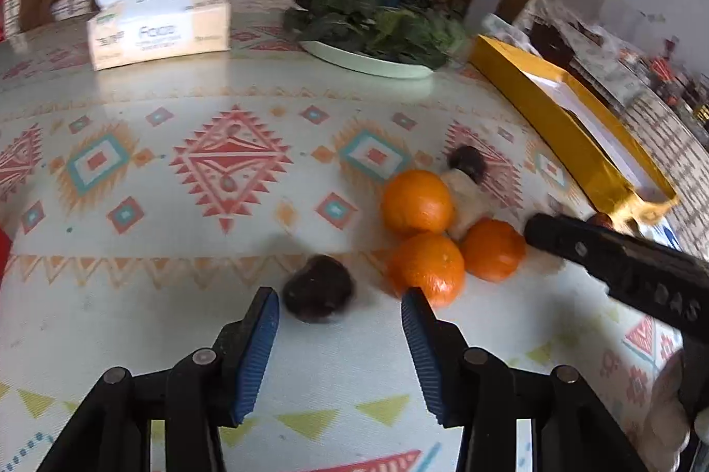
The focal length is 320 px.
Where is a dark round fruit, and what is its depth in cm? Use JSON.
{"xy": [317, 296], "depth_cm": 11.4}
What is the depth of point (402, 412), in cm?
10.8
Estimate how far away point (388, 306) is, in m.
0.139
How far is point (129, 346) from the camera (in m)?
0.100
